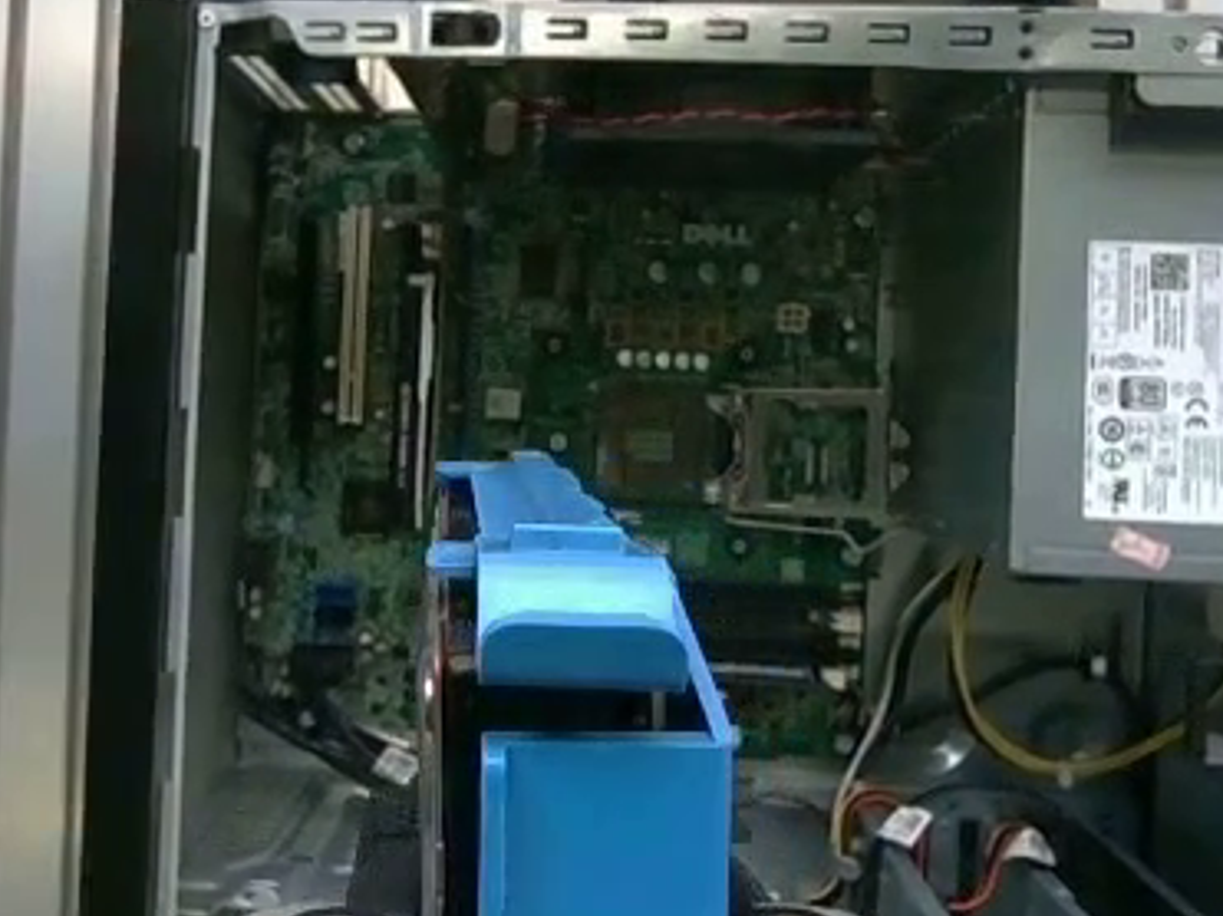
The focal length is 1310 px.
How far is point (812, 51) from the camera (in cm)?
35.9
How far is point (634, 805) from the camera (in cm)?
10.9
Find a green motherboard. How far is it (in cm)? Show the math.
Location: (684, 344)
Edge pixels: (261, 416), (890, 455)
Size in the image = √((890 - 261)² + (455 - 416)²) = 630 px
True size ≈ 24.3 cm
Depth = focal length · true size / size in the image = 1310 · 24.3 / 630 = 50.5 cm
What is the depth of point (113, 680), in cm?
37.1
